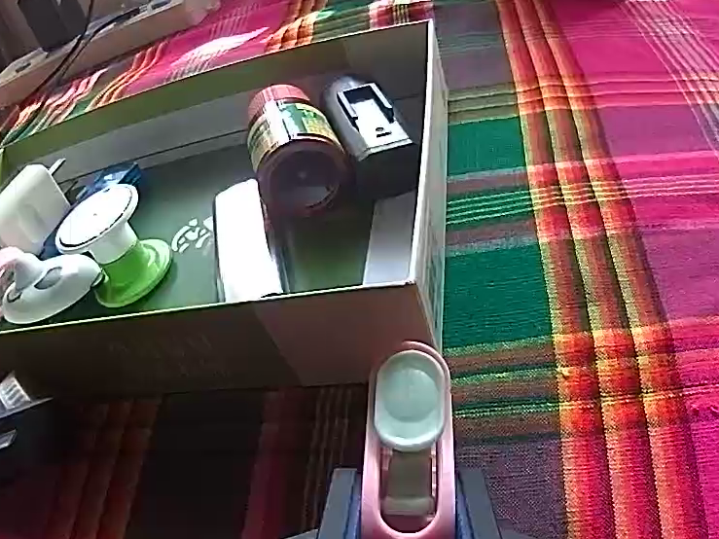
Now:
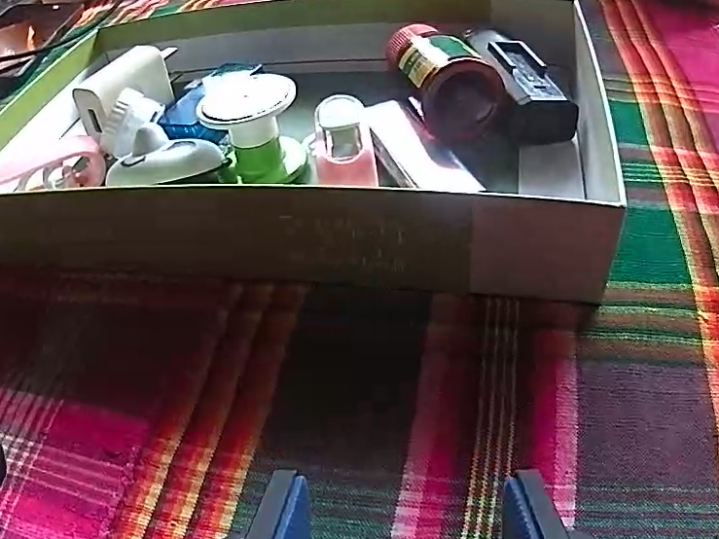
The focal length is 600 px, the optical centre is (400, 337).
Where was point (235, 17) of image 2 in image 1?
[121, 113]
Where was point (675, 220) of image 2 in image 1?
[542, 255]
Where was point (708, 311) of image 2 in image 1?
[570, 366]
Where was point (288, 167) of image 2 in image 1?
[153, 271]
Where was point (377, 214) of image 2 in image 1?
[183, 328]
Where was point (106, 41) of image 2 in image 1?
[12, 158]
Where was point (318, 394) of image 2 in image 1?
[164, 510]
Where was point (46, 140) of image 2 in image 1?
out of view
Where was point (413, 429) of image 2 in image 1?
out of view
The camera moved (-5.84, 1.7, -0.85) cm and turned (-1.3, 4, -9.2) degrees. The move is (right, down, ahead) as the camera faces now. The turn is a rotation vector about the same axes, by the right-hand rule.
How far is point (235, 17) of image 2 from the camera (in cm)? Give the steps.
Match in image 1: (121, 113)
Lens distortion: too large to triangulate
Depth by eye ≈ 25.1 cm
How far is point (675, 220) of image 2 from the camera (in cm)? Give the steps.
Match in image 1: (542, 255)
Lens distortion: too large to triangulate
Depth by eye ≈ 18.2 cm
